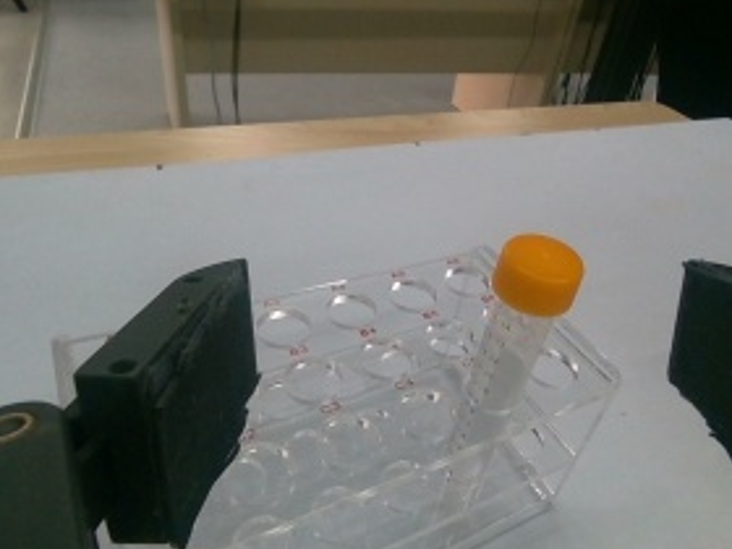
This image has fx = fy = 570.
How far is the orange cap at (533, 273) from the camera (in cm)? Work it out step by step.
Actual size ≈ 2.0 cm
Opposite edges: (497, 262), (576, 288)
Size in the image = √((576 - 497)² + (288 - 262)²) = 83 px
Distance from the camera = focal length × actual size / size in the image = 570 × 2.0 / 83 = 13.7 cm
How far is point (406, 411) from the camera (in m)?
0.155
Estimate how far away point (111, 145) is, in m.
0.439
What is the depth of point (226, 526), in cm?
13.4
